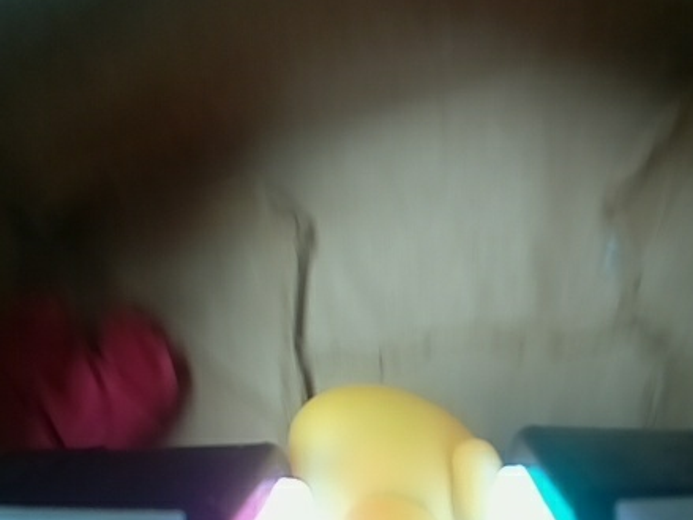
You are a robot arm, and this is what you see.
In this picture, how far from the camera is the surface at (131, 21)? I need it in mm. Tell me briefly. Around 136 millimeters.
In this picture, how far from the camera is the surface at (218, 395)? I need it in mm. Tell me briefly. Around 169 millimeters.
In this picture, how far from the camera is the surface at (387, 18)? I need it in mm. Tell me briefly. Around 148 millimeters.
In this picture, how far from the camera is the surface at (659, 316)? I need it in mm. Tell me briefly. Around 138 millimeters.
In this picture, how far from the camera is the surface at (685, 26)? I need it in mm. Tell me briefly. Around 140 millimeters.
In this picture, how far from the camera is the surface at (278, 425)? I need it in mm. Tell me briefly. Around 161 millimeters.
